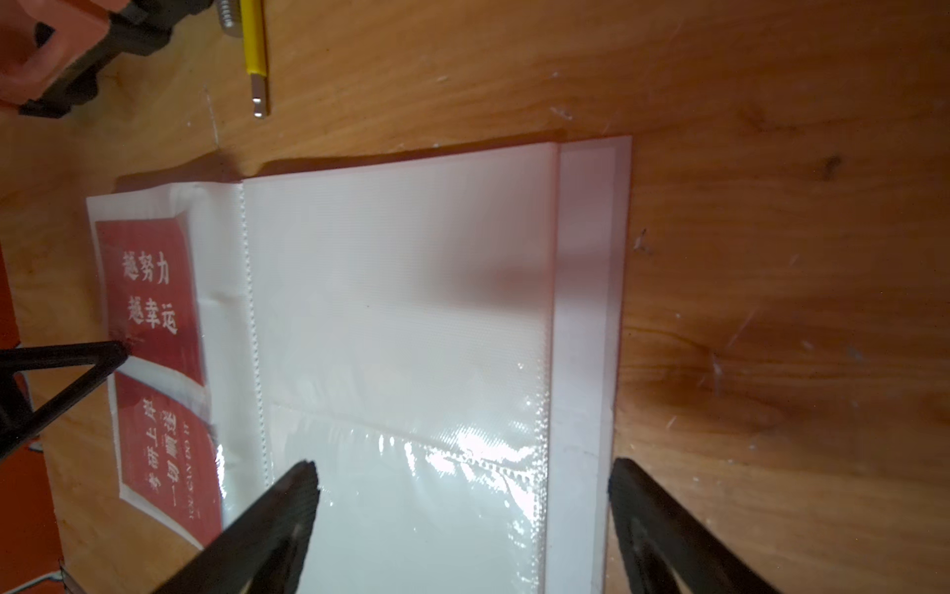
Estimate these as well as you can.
how far to strafe and how far to raise or lower to aim at the red card near <143, 248> left: 9.3 inches, then up: 0.2 inches
Would the hand remain short of the red card near <143, 248> following a 3 inches forward move along its axis? yes
